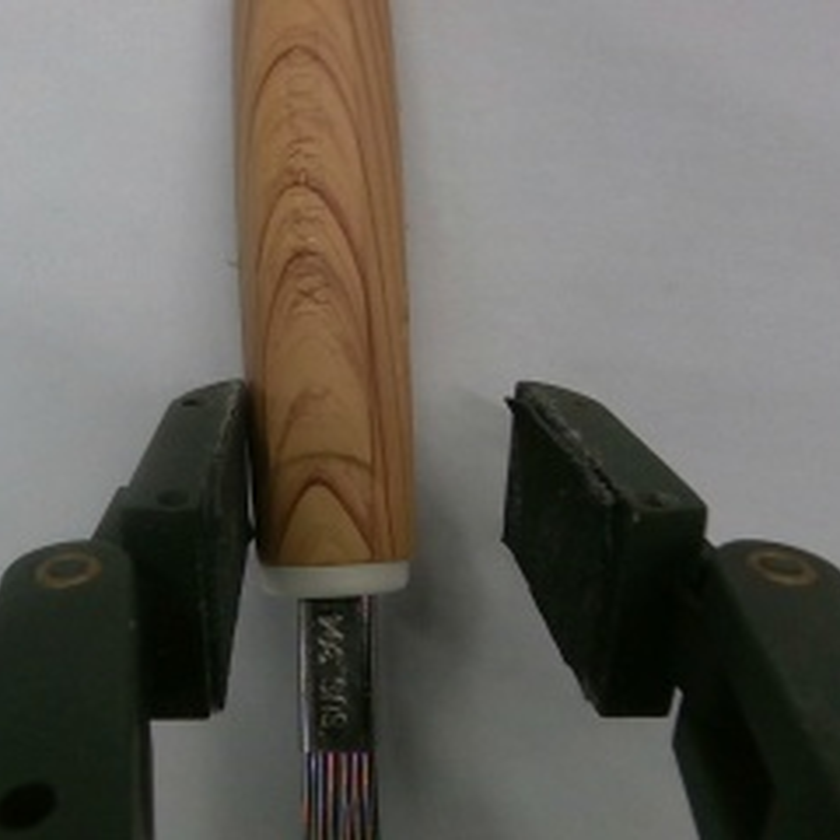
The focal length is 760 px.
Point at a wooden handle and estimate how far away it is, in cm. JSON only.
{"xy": [323, 278], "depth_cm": 8.8}
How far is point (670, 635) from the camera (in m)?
0.07
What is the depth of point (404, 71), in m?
0.12
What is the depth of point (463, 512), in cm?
11.6
